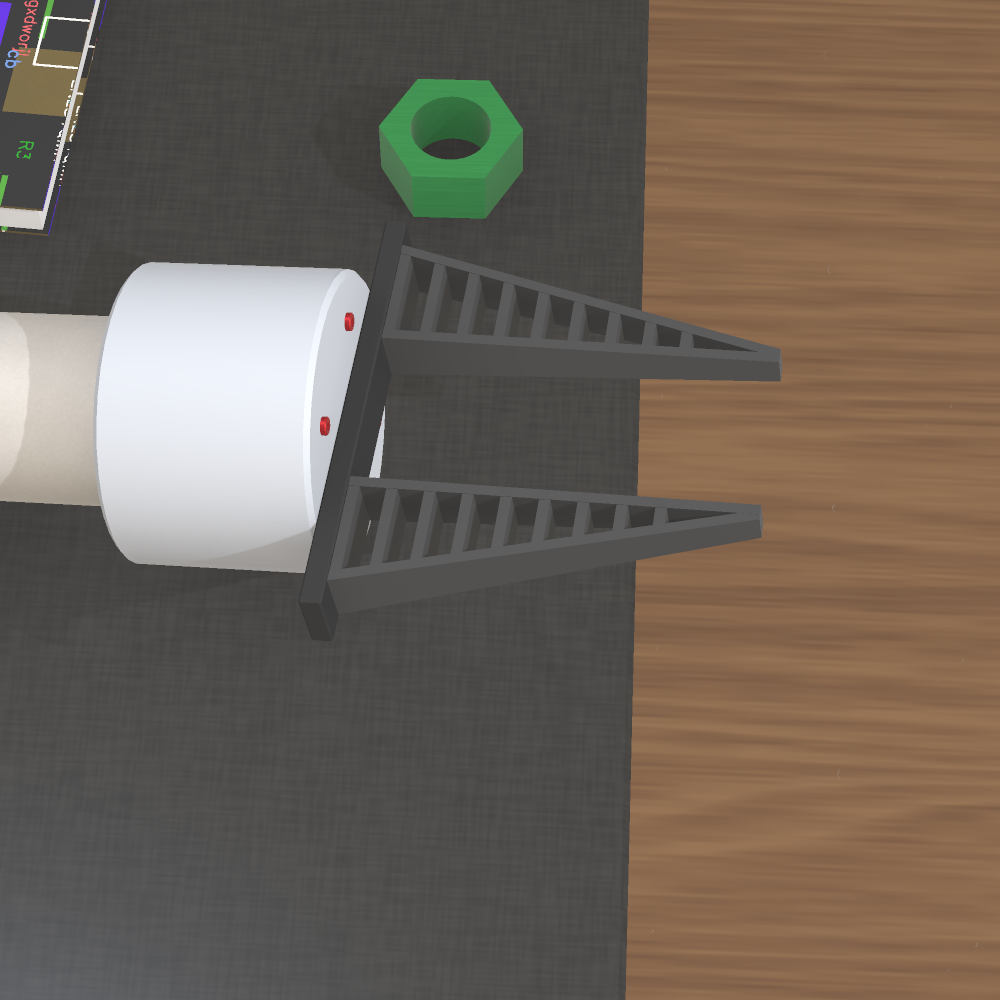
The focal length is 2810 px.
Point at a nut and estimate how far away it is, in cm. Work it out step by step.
Pixel: (451, 119)
Opposite edges: (380, 148), (522, 148)
Apparent size = 522 − 380 = 142 px
Actual size ≈ 4.4 cm
Distance = focal length × actual size / apparent size = 2810 × 4.4 / 142 = 87.1 cm
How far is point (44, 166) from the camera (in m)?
0.865
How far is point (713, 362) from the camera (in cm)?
73.5
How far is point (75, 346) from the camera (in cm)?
73.8
